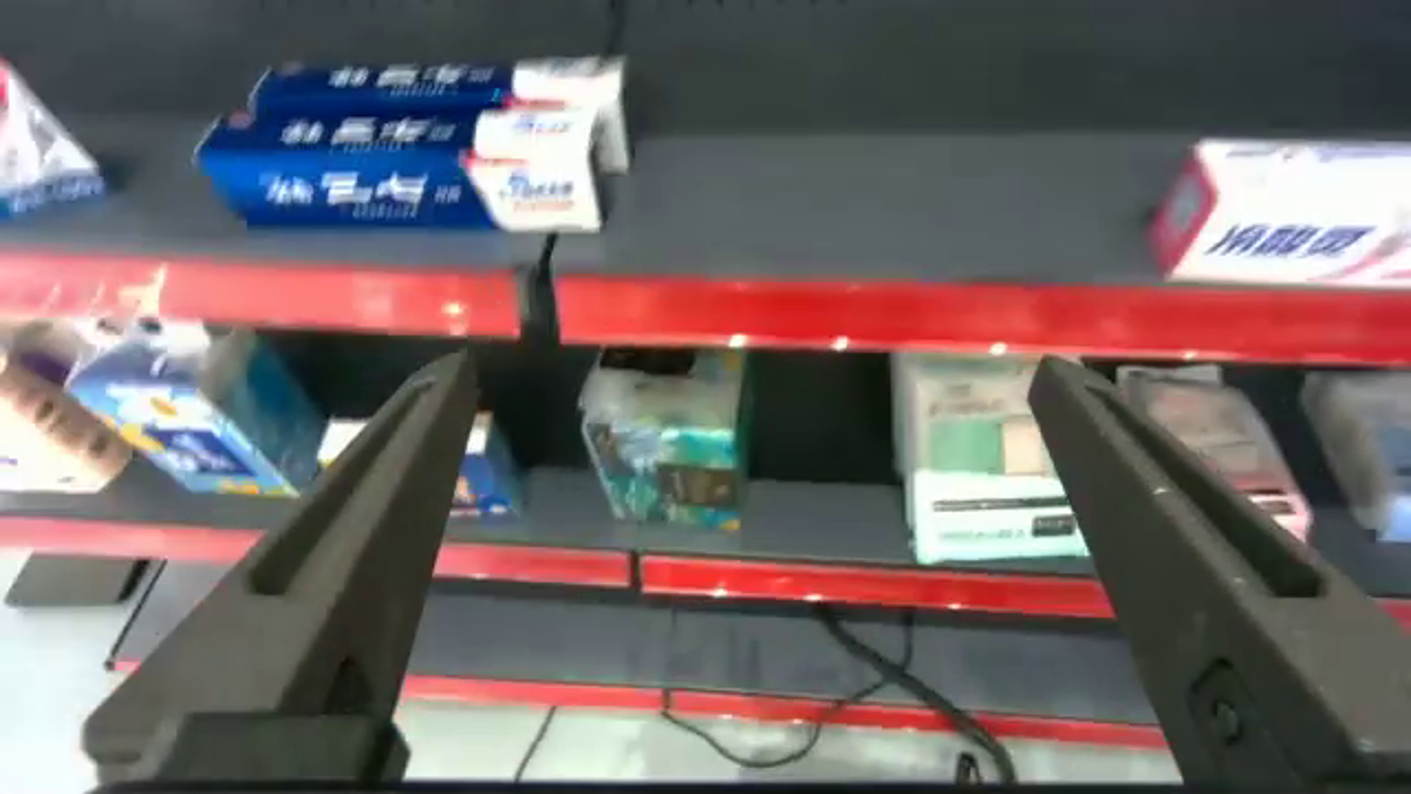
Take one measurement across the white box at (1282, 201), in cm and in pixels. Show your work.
True size ≈ 7.0 cm
Edge pixels: (1280, 280), (1284, 141)
Size in the image = sqrt((1284 - 1280)^2 + (280 - 141)^2) = 139 px
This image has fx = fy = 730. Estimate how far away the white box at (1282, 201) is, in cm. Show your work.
Depth = focal length * true size / size in the image = 730 * 7.0 / 139 = 36.8 cm
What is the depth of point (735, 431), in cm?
61.0
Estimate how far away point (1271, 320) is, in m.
0.39
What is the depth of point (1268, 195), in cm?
35.3
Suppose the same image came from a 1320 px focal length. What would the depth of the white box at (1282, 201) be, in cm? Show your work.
Depth = focal length * true size / size in the image = 1320 * 7.0 / 139 = 66.5 cm
